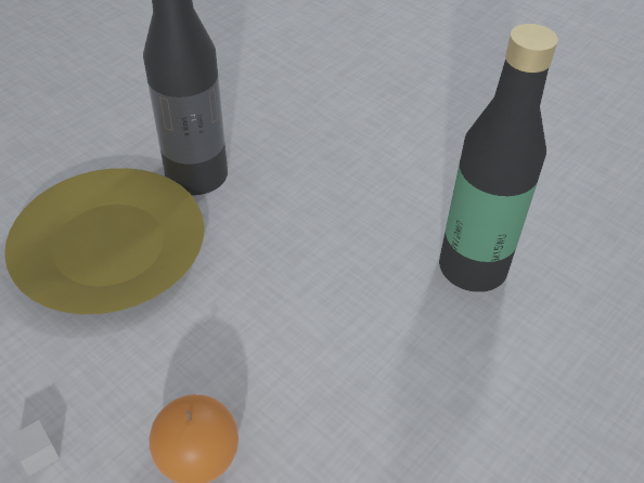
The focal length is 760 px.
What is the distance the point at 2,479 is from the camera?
528 millimetres

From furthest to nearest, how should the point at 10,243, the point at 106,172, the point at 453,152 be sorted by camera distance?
the point at 453,152 > the point at 106,172 > the point at 10,243

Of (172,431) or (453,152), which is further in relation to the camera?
(453,152)

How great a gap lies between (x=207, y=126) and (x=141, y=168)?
11.1 cm

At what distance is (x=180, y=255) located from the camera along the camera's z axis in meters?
0.649

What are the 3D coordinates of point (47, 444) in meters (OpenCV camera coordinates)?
(-0.188, 0.139, 0.521)

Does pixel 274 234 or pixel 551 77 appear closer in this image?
pixel 274 234

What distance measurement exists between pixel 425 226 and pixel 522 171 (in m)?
0.163

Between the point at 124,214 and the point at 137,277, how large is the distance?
0.077m

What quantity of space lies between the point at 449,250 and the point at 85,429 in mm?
316

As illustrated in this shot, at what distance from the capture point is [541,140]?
1.772 feet

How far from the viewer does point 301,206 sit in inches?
27.83

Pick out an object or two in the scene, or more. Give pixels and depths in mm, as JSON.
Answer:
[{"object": "bottle", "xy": [499, 168], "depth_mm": 540}, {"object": "plate", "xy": [104, 240], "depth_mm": 669}]

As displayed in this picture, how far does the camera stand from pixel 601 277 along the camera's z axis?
2.157 feet

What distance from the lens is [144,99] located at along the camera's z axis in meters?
0.806

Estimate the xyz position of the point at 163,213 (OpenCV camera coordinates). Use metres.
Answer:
(-0.144, -0.025, 0.687)

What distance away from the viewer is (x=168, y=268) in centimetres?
64.0

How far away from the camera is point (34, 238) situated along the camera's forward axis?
0.660 metres
